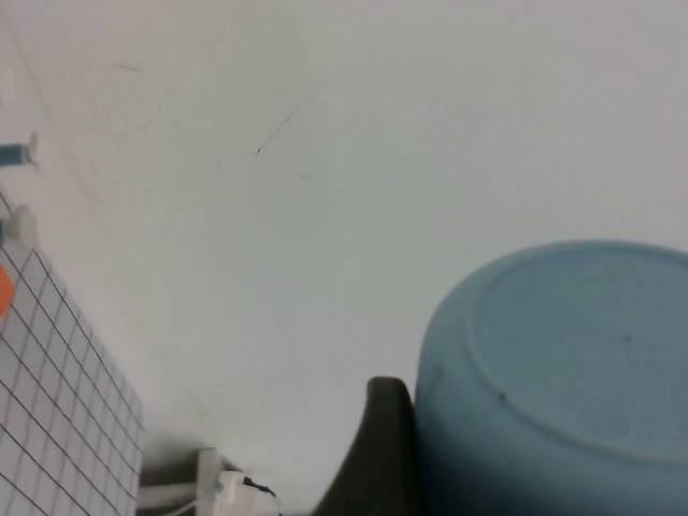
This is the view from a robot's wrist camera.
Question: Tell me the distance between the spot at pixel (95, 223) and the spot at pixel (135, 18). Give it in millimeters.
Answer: Straight line: 212 millimeters.

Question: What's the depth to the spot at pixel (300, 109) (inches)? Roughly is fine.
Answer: 22 inches from the camera.

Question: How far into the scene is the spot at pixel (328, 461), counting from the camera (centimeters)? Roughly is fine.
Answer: Roughly 85 centimeters from the viewpoint.

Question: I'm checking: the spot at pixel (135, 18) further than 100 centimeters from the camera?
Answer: no

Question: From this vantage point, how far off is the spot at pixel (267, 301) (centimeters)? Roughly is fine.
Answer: Approximately 69 centimeters.

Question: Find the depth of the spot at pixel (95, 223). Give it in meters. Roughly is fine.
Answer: About 0.65 meters.

